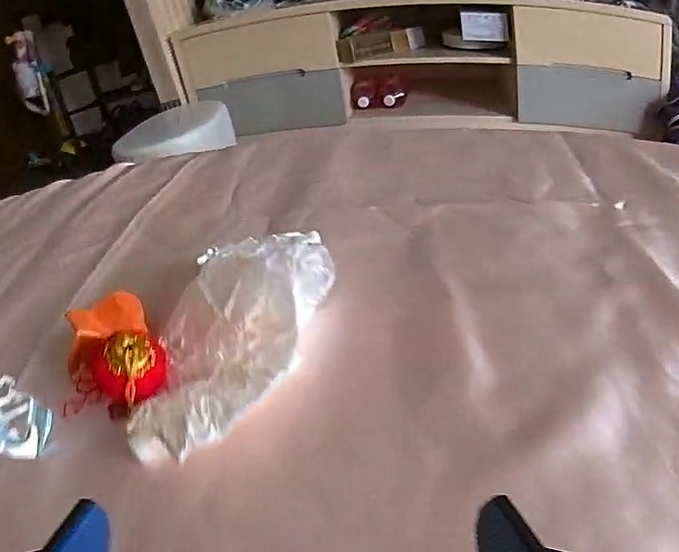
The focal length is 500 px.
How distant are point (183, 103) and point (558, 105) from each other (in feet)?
3.671

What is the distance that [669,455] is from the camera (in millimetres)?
156

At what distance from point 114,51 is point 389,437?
2.027 m

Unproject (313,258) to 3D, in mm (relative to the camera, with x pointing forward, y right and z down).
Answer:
(219, -11, -8)

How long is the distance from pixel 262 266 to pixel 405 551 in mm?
130

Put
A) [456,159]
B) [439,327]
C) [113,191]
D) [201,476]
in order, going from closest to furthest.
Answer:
1. [201,476]
2. [439,327]
3. [456,159]
4. [113,191]

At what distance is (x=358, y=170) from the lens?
0.388 meters

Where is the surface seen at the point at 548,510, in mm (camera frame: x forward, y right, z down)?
(149, 76, 78)

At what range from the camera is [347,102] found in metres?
1.462

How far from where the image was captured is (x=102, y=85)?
184.5 centimetres

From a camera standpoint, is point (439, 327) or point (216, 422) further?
point (439, 327)

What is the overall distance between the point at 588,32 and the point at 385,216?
124.5 cm

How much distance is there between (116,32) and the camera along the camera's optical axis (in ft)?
5.445

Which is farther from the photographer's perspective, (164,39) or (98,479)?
(164,39)

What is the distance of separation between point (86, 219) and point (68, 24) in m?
1.843

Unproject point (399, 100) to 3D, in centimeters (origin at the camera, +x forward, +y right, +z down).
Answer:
(150.7, 19.6, -56.1)

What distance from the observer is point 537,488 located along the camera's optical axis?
157mm

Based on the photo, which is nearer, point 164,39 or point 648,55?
point 648,55

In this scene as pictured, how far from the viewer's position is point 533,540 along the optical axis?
0.268 feet

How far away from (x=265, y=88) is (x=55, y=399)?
136.3 cm

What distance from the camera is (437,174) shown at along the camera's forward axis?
1.213 feet

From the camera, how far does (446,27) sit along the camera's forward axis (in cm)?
136.0

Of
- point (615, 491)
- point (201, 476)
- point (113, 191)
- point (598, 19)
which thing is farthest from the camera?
point (598, 19)
